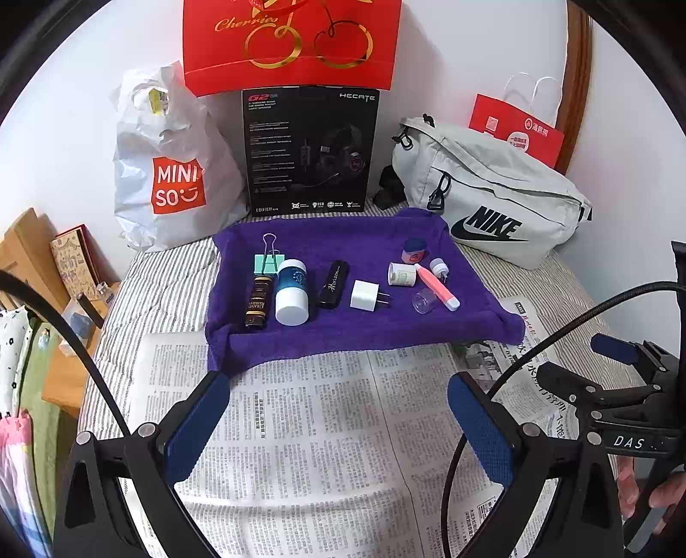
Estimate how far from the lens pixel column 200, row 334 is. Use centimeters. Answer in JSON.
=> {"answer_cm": 28.0}
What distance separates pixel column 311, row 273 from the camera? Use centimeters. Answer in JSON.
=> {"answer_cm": 35.2}
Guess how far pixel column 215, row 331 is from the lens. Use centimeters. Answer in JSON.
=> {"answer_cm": 23.7}
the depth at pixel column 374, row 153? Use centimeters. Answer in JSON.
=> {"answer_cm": 48.6}
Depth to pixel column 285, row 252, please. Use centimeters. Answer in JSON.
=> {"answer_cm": 37.9}
